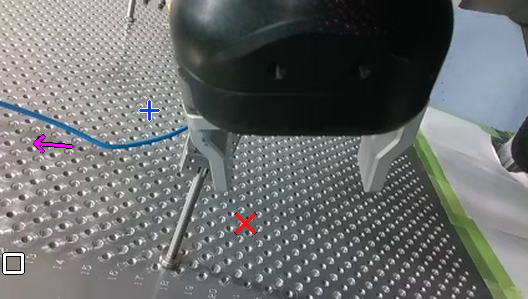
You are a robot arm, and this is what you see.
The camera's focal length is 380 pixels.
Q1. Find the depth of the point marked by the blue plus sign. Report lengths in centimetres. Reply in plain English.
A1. The point marked by the blue plus sign lies at roughly 48.8 centimetres from the camera.

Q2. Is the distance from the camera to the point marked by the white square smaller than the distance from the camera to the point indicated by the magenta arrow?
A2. Yes.

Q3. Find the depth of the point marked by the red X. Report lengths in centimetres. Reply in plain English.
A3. The estimated depth of the point marked by the red X from the camera is 39.4 centimetres.

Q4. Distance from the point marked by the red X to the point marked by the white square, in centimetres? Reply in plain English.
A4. Measured in 3D, the distance from the point marked by the white square to the point marked by the red X is 20.2 centimetres.

